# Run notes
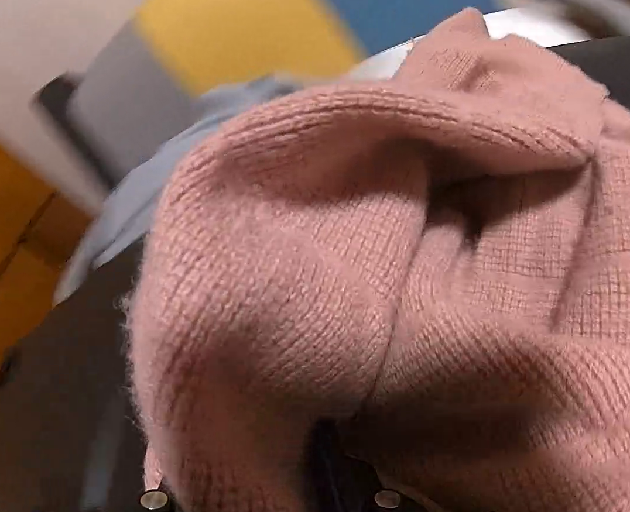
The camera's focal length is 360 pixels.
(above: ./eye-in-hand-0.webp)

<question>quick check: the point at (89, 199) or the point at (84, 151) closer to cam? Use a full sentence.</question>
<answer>Of the point at (89, 199) and the point at (84, 151), the one in front from the camera's view is the point at (84, 151).</answer>
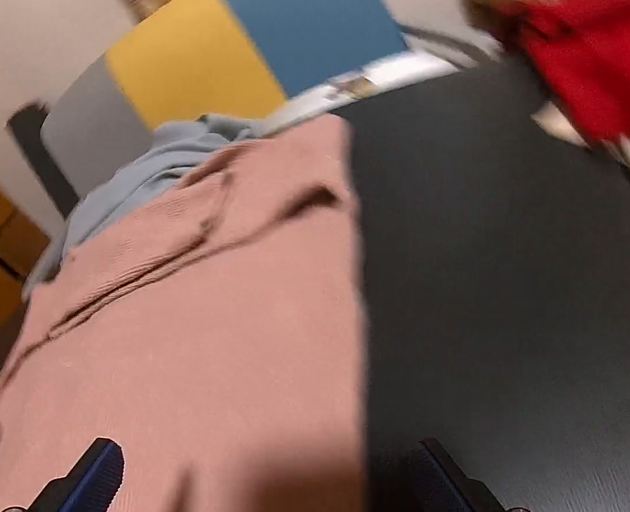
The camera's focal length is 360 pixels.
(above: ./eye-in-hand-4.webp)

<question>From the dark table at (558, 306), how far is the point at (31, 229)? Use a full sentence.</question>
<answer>Measured in 3D, the distance from the dark table at (558, 306) to the point at (31, 229) is 1792 mm.</answer>
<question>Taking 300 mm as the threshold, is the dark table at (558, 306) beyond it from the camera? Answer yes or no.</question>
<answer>No</answer>
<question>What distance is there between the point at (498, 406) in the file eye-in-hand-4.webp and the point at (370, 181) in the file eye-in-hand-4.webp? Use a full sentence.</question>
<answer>The direct distance between the point at (498, 406) in the file eye-in-hand-4.webp and the point at (370, 181) in the file eye-in-hand-4.webp works out to 200 mm.</answer>
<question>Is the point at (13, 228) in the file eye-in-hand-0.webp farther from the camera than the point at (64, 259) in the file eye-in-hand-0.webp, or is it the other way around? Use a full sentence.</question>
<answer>Of the pair the point at (13, 228) in the file eye-in-hand-0.webp and the point at (64, 259) in the file eye-in-hand-0.webp, the one farther out is the point at (64, 259) in the file eye-in-hand-0.webp.</answer>
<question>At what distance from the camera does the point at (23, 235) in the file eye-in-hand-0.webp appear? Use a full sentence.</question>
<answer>From where the picture was taken, the point at (23, 235) in the file eye-in-hand-0.webp is about 1061 mm away.</answer>
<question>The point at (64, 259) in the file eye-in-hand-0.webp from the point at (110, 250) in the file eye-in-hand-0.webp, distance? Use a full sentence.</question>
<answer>The Euclidean distance from the point at (64, 259) in the file eye-in-hand-0.webp to the point at (110, 250) in the file eye-in-hand-0.webp measures 678 mm.</answer>
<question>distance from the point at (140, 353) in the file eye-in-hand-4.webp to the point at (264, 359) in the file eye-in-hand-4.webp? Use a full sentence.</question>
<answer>distance from the point at (140, 353) in the file eye-in-hand-4.webp to the point at (264, 359) in the file eye-in-hand-4.webp is roughly 110 mm</answer>
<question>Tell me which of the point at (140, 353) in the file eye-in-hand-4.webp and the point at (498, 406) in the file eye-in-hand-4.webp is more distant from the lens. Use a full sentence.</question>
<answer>Comparing how far the point at (140, 353) in the file eye-in-hand-4.webp and the point at (498, 406) in the file eye-in-hand-4.webp are from the camera, the farther is the point at (140, 353) in the file eye-in-hand-4.webp.</answer>
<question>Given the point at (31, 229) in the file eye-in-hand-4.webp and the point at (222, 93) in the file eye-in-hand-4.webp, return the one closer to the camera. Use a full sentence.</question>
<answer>Weighing the point at (31, 229) in the file eye-in-hand-4.webp against the point at (222, 93) in the file eye-in-hand-4.webp for camera distance, the nearer is the point at (222, 93) in the file eye-in-hand-4.webp.</answer>
